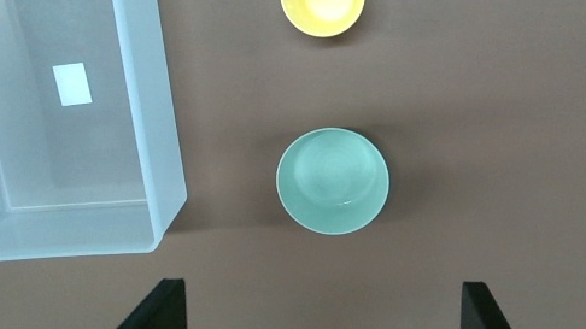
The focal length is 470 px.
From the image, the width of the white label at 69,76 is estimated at 35 millimetres.
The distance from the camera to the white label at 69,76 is 520 millimetres.
